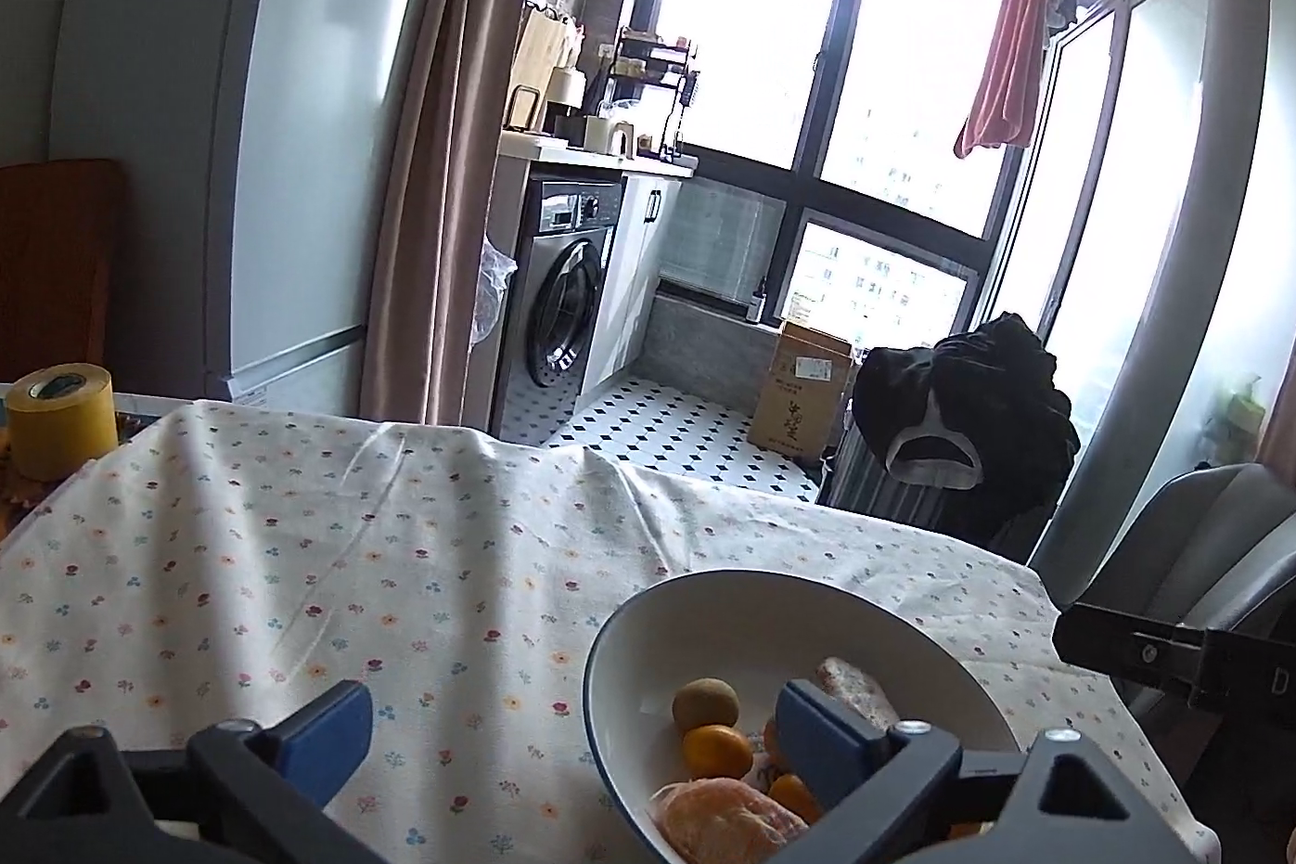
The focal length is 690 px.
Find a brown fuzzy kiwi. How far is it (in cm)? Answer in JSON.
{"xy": [706, 704], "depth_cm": 27.4}
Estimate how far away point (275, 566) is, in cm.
32.8
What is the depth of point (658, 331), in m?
2.797
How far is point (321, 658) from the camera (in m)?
0.285
